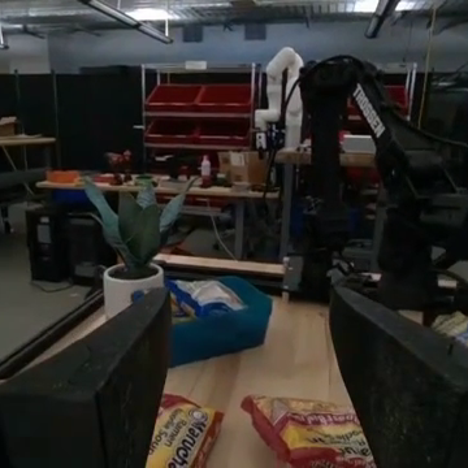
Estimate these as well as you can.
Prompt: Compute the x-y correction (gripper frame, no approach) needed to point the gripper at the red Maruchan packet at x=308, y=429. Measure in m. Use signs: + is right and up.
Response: (0.070, -0.238)

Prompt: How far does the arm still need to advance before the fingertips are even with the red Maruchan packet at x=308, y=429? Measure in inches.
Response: 8.0

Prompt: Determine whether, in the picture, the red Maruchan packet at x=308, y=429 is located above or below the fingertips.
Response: below

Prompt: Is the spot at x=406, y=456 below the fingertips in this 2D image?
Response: yes

